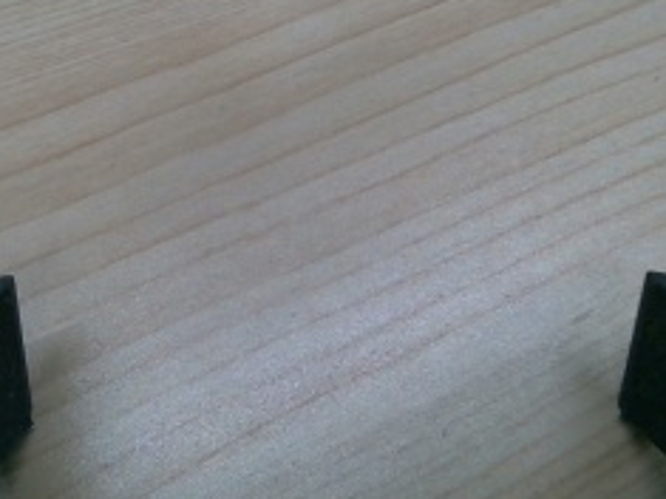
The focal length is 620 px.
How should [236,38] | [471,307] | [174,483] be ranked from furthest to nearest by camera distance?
[236,38], [471,307], [174,483]

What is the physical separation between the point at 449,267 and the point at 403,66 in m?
0.049

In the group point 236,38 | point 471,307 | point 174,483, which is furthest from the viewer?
point 236,38

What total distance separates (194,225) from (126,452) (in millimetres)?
43

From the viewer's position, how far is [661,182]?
0.135m

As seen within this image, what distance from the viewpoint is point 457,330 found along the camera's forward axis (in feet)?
0.374

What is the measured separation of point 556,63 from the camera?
146 mm

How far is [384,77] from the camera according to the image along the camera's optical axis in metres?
0.138

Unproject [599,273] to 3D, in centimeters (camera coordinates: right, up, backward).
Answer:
(5.0, -0.5, -12.3)

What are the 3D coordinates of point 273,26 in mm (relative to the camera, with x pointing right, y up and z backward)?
(-14, 51, -141)

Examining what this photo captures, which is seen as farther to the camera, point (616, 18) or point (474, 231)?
point (616, 18)

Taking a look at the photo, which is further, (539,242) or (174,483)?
(539,242)

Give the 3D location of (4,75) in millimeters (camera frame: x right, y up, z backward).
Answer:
(-71, 38, -125)

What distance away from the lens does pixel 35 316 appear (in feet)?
0.342

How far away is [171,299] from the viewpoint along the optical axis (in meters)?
0.109

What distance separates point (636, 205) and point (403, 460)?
7.2cm

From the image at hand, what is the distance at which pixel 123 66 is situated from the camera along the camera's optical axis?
0.428 feet

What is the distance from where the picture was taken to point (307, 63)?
0.137 metres

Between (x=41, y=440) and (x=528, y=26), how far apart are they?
13.7cm

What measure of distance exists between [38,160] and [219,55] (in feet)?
0.150

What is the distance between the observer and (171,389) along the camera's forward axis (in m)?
0.102

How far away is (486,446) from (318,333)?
33 mm

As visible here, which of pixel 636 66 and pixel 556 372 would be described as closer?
pixel 556 372
